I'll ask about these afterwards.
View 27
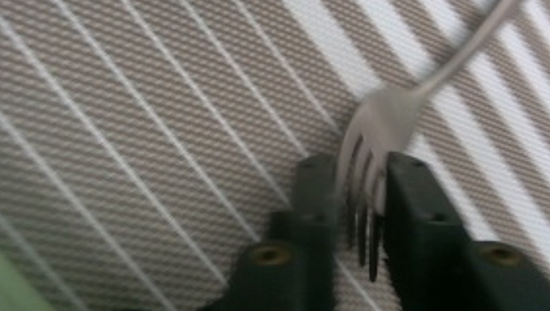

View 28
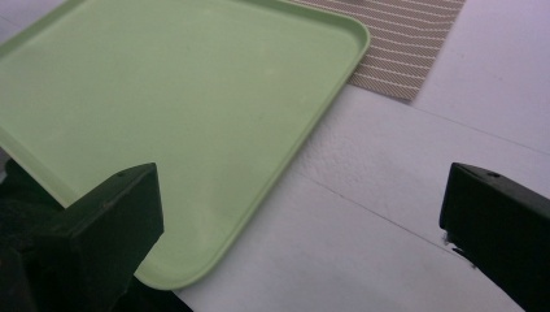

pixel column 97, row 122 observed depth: 10.0 inches
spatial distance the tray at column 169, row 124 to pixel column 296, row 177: 4.8 inches
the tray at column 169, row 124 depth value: 9.5 inches
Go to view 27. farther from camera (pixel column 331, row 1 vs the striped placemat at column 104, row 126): pixel column 331, row 1
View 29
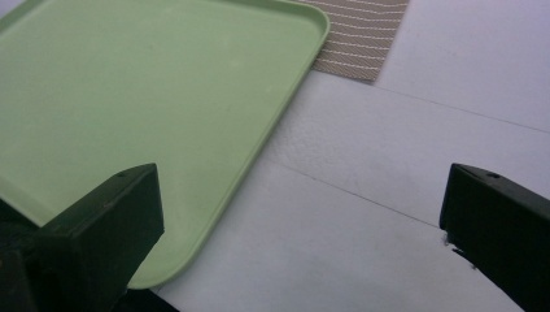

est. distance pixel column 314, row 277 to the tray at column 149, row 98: 7.9 inches
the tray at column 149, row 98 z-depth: 9.8 inches
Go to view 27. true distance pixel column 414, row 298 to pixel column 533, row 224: 3.7 inches
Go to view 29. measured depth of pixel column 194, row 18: 11.7 inches
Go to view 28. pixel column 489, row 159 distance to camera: 7.4 inches
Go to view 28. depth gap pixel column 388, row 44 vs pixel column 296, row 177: 2.1 inches
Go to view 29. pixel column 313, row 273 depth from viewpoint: 6.4 inches
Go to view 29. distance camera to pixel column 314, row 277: 6.4 inches
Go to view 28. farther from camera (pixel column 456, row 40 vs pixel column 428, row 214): pixel column 456, row 40
